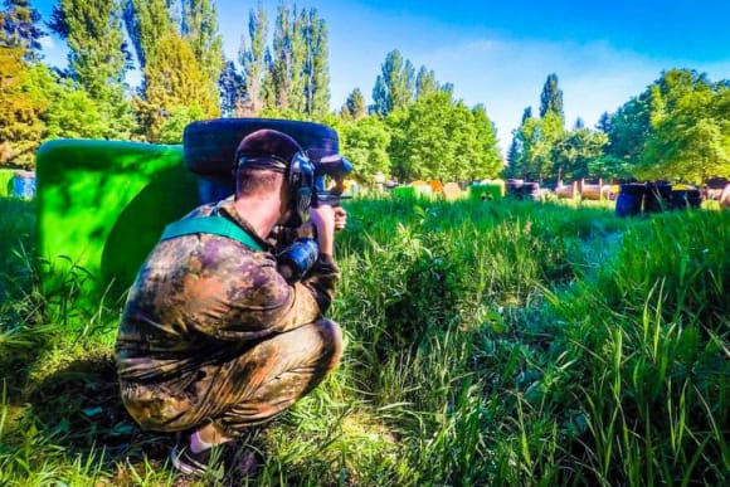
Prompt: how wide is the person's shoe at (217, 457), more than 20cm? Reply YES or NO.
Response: NO

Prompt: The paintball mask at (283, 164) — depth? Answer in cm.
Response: 118.4cm, roughly.

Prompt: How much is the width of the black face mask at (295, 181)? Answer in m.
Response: 0.185m wide.

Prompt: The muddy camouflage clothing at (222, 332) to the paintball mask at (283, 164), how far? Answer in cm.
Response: About 45.2cm apart.

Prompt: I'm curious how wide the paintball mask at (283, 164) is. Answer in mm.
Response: Maybe 172mm.

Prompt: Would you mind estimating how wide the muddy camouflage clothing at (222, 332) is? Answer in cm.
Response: It measures about 58.5cm.

